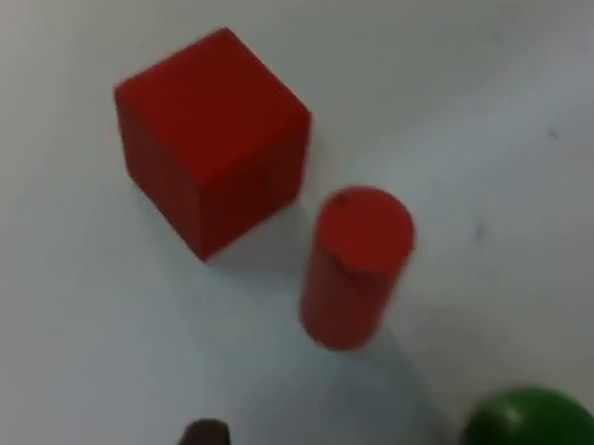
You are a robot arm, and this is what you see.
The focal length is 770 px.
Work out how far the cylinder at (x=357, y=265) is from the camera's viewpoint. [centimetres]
Around 20.3 centimetres
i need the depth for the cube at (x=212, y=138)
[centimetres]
Around 23.5 centimetres
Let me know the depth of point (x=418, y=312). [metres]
Around 0.272 metres
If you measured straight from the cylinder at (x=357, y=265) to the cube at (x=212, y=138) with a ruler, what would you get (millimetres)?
Around 64 millimetres
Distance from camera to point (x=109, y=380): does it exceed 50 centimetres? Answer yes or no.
No
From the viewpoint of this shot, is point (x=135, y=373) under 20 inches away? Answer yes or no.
Yes
